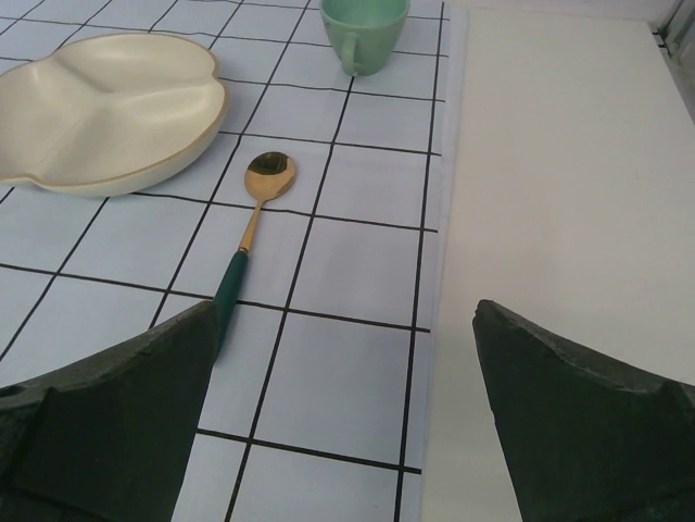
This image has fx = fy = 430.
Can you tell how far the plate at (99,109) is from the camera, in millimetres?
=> 356 millimetres
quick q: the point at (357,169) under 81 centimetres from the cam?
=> yes
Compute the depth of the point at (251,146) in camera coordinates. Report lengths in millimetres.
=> 370 millimetres
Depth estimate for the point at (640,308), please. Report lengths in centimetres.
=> 27.8 centimetres
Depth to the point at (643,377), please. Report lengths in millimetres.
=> 81 millimetres
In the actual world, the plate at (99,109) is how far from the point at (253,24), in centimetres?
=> 22.8 centimetres
